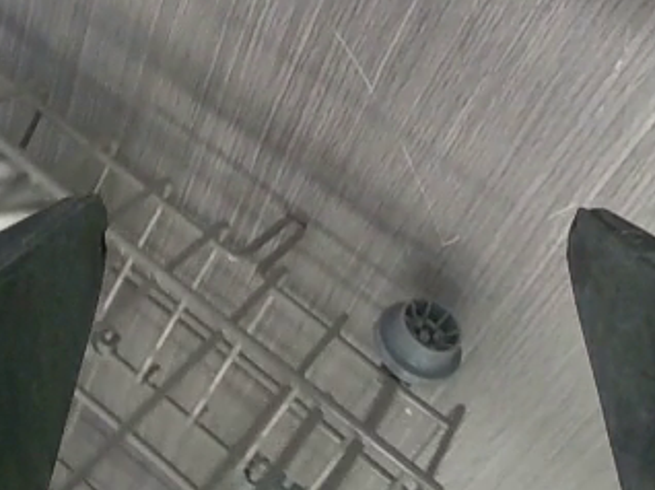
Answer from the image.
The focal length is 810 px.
Operator: Test: the rack wheel at 417,332 width greater than 1 cm?
[a] No
[b] Yes
Robot: [b] Yes
